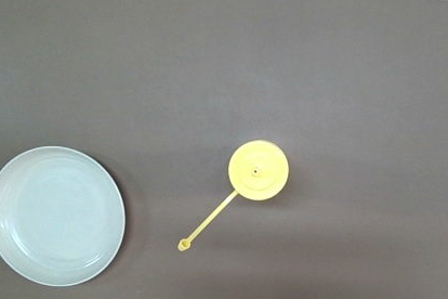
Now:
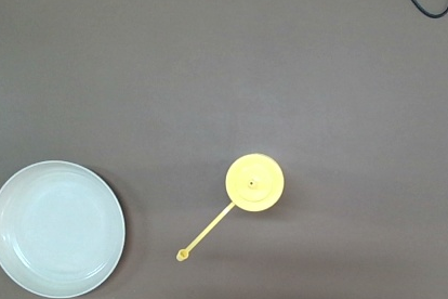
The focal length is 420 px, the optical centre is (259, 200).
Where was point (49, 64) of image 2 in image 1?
[45, 46]
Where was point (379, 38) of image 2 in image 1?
[388, 20]
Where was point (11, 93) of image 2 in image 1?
[7, 76]
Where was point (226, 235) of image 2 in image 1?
[228, 223]
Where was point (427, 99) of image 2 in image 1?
[437, 84]
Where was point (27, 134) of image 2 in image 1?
[24, 119]
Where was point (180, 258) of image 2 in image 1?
[181, 248]
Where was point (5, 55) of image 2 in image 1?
[0, 36]
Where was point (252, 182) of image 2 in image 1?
[256, 170]
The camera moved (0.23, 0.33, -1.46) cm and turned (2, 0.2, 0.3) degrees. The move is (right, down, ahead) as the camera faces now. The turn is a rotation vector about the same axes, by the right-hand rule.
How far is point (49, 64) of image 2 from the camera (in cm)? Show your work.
In image 1: (45, 46)
Lens distortion: small
With the camera's turn undone = (45, 46) rotated by (-2, -0.2, -0.3) degrees = (45, 63)
Parallax in x = 45 - 49 = -4 px, too small to triangulate
Depth by eye ≈ 60.8 cm
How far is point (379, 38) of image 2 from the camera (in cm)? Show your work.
In image 1: (388, 20)
Lens distortion: small
With the camera's turn undone = (388, 20) rotated by (-2, -0.2, -0.3) degrees = (384, 37)
Parallax in x = 384 - 379 = 5 px, too small to triangulate
Depth by eye ≈ 59.3 cm
